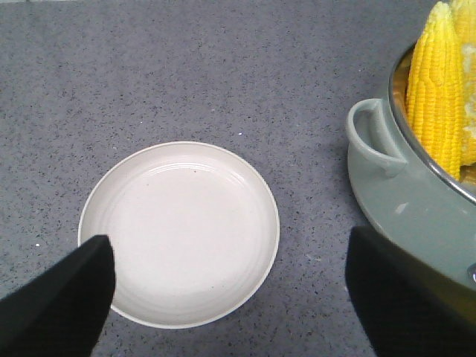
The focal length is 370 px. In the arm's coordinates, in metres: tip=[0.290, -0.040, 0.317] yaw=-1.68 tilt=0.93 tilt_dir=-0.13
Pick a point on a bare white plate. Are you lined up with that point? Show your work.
Bare white plate: at (186, 211)
Spot straight below the gripper: (215, 343)
Error right in the image ~ -0.034 m
Error up in the image ~ 0.123 m
Image right, in the arm's axes = (cos(yaw), sin(yaw)) = (cos(-1.68), sin(-1.68)) = (-0.109, -0.994)
Image up, in the arm's axes = (-sin(yaw), cos(yaw)) = (0.994, -0.109)
Move = error right * image right + error up * image up = -0.034 * (-0.109, -0.994) + 0.123 * (0.994, -0.109) = (0.126, 0.020) m
New position = tip + move = (0.290, -0.040) + (0.126, 0.020) = (0.416, -0.020) m
Distance to move = sqrt(0.126**2 + 0.020**2) = 0.128 m
Lined up (within 0.02 m)? 0.128 >= 0.02, so no
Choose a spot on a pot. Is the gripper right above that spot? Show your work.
Pot: at (424, 211)
Spot straight below the gripper: (215, 343)
Error right in the image ~ 0.164 m
Error up in the image ~ 0.087 m
Image right, in the arm's axes = (cos(yaw), sin(yaw)) = (cos(-1.68), sin(-1.68)) = (-0.109, -0.994)
Image up, in the arm's axes = (-sin(yaw), cos(yaw)) = (0.994, -0.109)
Move = error right * image right + error up * image up = 0.164 * (-0.109, -0.994) + 0.087 * (0.994, -0.109) = (0.069, -0.172) m
New position = tip + move = (0.290, -0.040) + (0.069, -0.172) = (0.359, -0.212) m
Distance to move = sqrt(0.069**2 + (-0.172)**2) = 0.185 m
Lined up (within 0.02 m)? 0.185 >= 0.02, so no
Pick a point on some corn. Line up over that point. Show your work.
Corn: at (435, 111)
Spot straight below the gripper: (215, 343)
Error right in the image ~ 0.183 m
Error up in the image ~ 0.168 m
Image right, in the arm's axes = (cos(yaw), sin(yaw)) = (cos(-1.68), sin(-1.68)) = (-0.109, -0.994)
Image up, in the arm's axes = (-sin(yaw), cos(yaw)) = (0.994, -0.109)
Move = error right * image right + error up * image up = 0.183 * (-0.109, -0.994) + 0.168 * (0.994, -0.109) = (0.147, -0.200) m
New position = tip + move = (0.290, -0.040) + (0.147, -0.200) = (0.437, -0.240) m
Distance to move = sqrt(0.147**2 + (-0.200)**2) = 0.248 m
Already lined up (within 0.02 m)? 0.248 >= 0.02, so no
